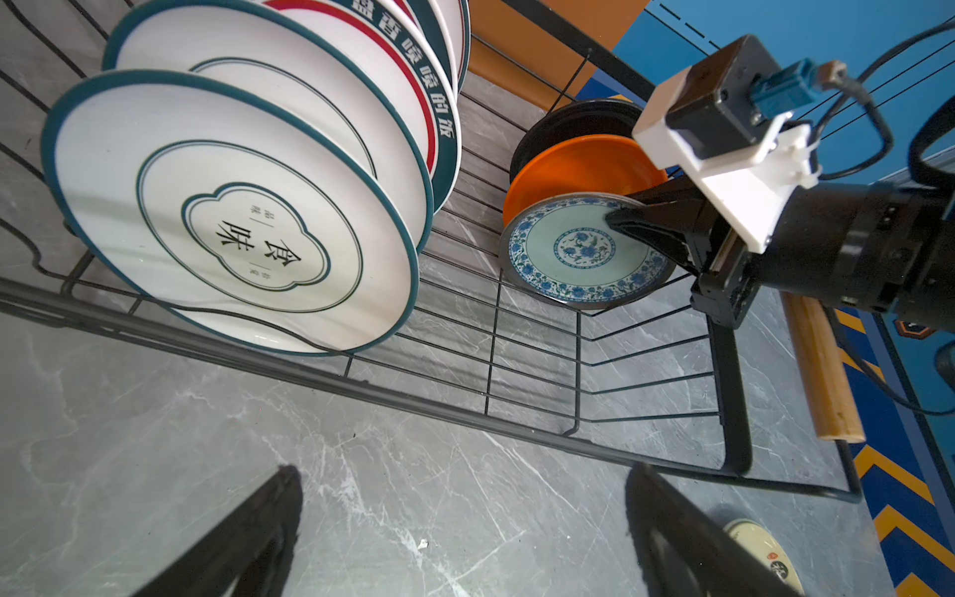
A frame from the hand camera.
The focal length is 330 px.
**Question:** what move, relative to the hand itself, reaches the black plate at [595, 117]
**Answer:** 11.9 centimetres right, 8.5 centimetres up and 26.6 centimetres forward in the hand's frame.

**Question:** The rack at [472, 371]: how far in front of the fingers, along the direction the hand points?
**Answer:** Close to 18.9 centimetres.

**Question:** lateral/vertical alignment correction for the orange plate at [595, 162]
**Answer:** 11.6 centimetres right and 5.2 centimetres up.

**Question:** How far does the blue-patterned plate at [568, 259] sit from the gripper fingertips?
**Answer:** About 26.9 centimetres.

